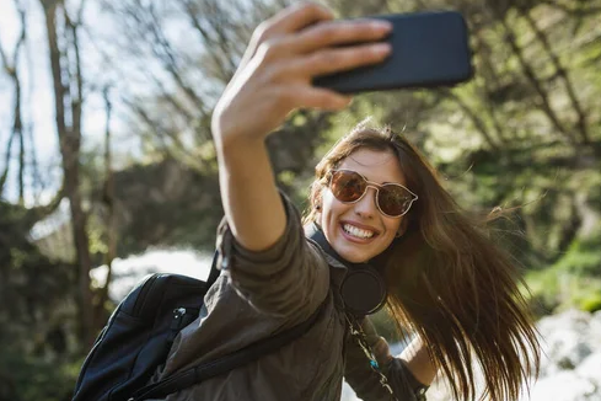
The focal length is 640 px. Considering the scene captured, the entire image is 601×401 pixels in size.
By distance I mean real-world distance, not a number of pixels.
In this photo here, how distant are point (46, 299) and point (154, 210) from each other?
1073cm

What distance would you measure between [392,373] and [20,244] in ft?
31.5

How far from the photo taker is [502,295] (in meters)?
2.03

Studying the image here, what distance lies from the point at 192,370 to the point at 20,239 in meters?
9.97

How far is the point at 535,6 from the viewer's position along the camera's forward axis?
606 inches

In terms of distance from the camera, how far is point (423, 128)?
48.8 feet

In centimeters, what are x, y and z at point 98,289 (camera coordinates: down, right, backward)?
(129, -292, -935)

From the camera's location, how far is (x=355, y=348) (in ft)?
6.96

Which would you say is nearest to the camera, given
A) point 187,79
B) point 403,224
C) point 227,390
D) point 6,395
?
point 227,390

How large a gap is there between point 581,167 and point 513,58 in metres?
4.81

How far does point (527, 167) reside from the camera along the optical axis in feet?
43.4

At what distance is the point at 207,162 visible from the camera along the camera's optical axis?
15.8 metres

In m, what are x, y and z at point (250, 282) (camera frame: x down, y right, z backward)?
(0.14, -0.09, -1.10)

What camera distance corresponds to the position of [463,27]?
98 centimetres

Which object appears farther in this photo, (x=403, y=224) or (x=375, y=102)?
(x=375, y=102)

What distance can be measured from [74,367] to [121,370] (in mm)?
7804

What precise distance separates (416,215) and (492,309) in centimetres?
39

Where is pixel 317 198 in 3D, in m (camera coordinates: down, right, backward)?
(-0.01, 0.05, -2.03)

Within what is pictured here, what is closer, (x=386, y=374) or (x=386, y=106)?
(x=386, y=374)

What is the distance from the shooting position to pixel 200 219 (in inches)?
805

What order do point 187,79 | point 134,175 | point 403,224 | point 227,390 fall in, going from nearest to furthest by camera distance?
point 227,390 < point 403,224 < point 187,79 < point 134,175

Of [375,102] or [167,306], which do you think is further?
[375,102]

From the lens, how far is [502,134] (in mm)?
13788
